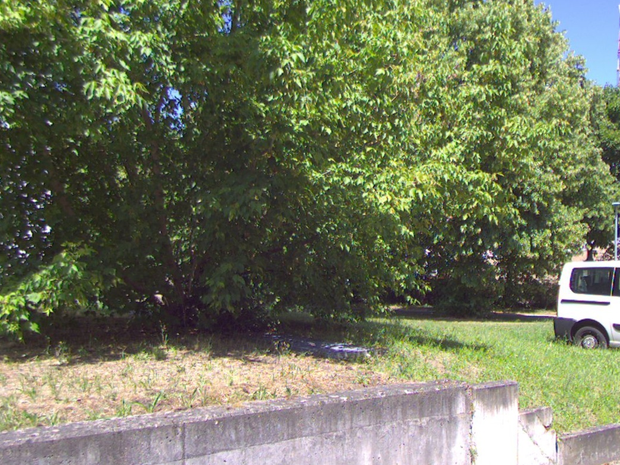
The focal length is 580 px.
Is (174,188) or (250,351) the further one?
(174,188)

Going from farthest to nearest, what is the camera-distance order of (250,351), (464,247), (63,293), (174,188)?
1. (464,247)
2. (174,188)
3. (250,351)
4. (63,293)

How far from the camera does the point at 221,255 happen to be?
562cm

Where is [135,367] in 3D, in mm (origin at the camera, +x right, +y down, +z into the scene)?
(-1336, 988, 4369)

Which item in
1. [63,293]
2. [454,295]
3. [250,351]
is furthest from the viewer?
[454,295]

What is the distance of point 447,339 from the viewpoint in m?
8.69

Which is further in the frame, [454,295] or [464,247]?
[454,295]

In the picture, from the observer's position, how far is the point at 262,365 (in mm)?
4662

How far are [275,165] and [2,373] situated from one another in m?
3.04

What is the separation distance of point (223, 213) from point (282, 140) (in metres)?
1.22

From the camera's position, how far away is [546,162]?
19.9 meters

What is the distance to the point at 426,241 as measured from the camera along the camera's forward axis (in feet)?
69.9

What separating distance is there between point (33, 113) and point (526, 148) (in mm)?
5671

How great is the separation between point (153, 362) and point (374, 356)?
86.2 inches

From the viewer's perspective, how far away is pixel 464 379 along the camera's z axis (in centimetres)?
523

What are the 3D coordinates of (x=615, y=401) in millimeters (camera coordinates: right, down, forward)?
(3414, 1811, 6463)

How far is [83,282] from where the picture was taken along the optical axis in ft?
17.5

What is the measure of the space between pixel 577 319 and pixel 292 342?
8.51 meters

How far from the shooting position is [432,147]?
6941mm

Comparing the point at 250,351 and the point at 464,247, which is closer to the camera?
the point at 250,351

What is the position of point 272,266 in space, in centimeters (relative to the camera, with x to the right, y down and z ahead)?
(-55, 48, 841)

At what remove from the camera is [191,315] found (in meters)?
6.79

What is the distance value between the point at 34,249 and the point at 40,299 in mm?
1102
